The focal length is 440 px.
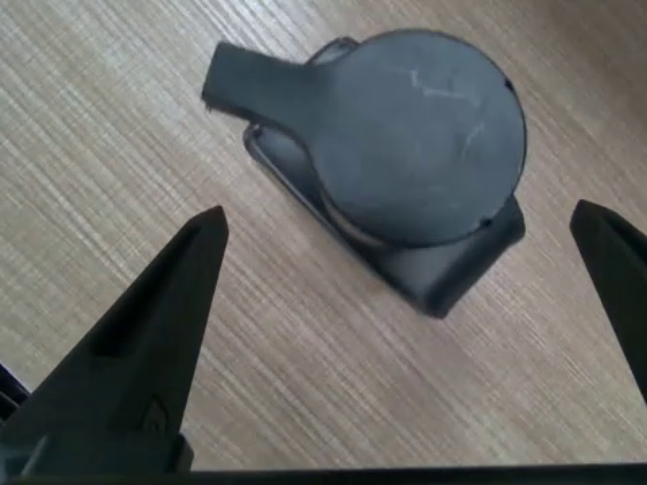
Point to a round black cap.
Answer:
(418, 136)

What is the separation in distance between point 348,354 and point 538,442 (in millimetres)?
100

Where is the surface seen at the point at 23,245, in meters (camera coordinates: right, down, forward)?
(-0.128, 0.001, 0.201)

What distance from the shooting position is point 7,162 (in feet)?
0.664

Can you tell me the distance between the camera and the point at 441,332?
0.200 m

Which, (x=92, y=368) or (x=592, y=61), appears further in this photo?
(x=592, y=61)

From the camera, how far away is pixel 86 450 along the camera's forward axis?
6.4cm

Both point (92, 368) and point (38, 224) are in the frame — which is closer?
point (92, 368)

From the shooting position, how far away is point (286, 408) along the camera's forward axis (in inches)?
7.80

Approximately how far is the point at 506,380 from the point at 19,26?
271 millimetres

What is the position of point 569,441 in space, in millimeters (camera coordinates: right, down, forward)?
(117, 95, 199)

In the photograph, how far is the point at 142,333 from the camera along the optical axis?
0.288 ft

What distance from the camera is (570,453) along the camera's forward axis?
0.199 metres

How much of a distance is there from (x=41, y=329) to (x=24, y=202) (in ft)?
0.181

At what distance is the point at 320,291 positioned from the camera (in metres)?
0.201

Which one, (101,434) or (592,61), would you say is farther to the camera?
(592,61)

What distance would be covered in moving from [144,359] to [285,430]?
13.3 cm

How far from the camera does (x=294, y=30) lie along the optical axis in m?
0.206
